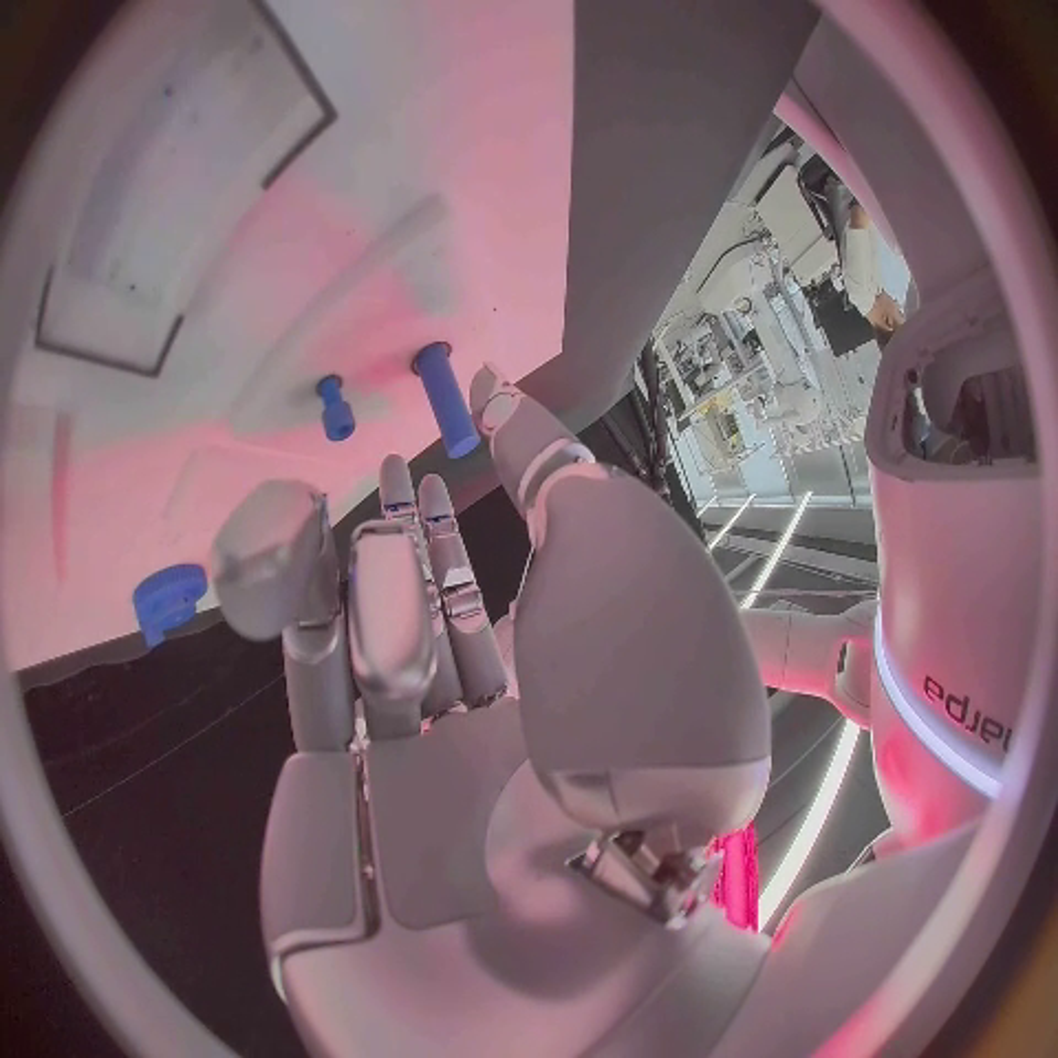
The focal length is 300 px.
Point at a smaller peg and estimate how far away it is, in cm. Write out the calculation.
Position in the image: (333, 406)
Endpoints: (329, 375), (342, 440)
Apparent size = sqrt((342 - 329)^2 + (440 - 375)^2) = 66 px
Physical size ≈ 2.4 cm
Depth = focal length * physical size / apparent size = 300 * 2.4 / 66 = 10.9 cm
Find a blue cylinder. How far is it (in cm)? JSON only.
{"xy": [441, 397], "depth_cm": 13.2}
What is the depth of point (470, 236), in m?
0.09
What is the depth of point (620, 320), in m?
0.24
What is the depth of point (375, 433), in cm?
17.2
